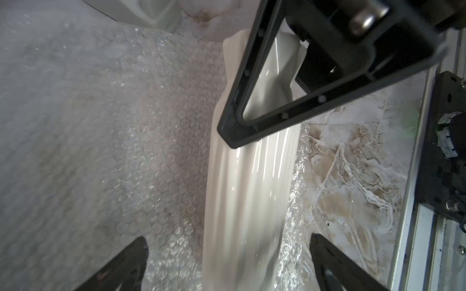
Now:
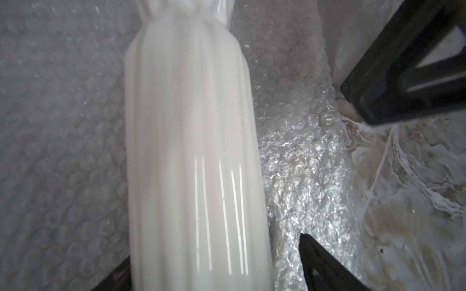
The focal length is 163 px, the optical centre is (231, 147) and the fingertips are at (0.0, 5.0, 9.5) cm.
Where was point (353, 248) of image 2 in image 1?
[308, 219]
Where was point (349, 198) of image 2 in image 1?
[308, 187]
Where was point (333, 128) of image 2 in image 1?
[301, 142]
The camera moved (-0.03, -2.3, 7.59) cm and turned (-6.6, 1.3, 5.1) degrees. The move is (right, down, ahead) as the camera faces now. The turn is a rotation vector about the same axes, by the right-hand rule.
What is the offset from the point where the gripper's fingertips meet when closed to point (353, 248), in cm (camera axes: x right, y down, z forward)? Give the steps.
In image 1: (308, 219)
Lens distortion: small
Corrected for the turn = (308, 219) rotated by (6.6, -1.3, -5.1) degrees = (306, 190)
Disparity in y = 190 - 248 = -58 px
Pixels from centre = 190 - 147 = 43 px
Depth = (focal length × move down - pixels from centre × move ahead) / disparity = (163 × (-2.3) - 43 × 7.59) / (-58) = (-374.9 - 326.37) / (-58) = -701.27 / (-58) = 12.1 cm
Right of the camera ≈ 9.1 cm
Down from the camera ≈ 7.1 cm
From the fingertips = (right, down, depth) - fingertips = (9.1, 7.1, 12.1) - (0.0, 5.0, 9.5) = (9.1, 2.1, 2.6) cm
Between the fingers? no
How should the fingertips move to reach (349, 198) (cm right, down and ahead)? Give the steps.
In image 1: (308, 187)
Lens distortion: small
Corrected for the turn = (308, 187) rotated by (6.6, -1.3, -5.1) degrees = (304, 161)
Disparity in x = 304 - 349 = -45 px
Pixels from centre = 304 - 231 = 73 px
Depth = (focal length × move right - pixels from centre × move ahead) / disparity = (163 × (-0.03) - 73 × 7.59) / (-45) = (-4.89 - 554.07) / (-45) = -558.96 / (-45) = 12.4 cm
Right of the camera ≈ 9.1 cm
Down from the camera ≈ 3.6 cm
From the fingertips = (right, down, depth) - fingertips = (9.1, 3.6, 12.4) - (0.0, 5.0, 9.5) = (9.1, -1.4, 2.9) cm
Between the fingers? no
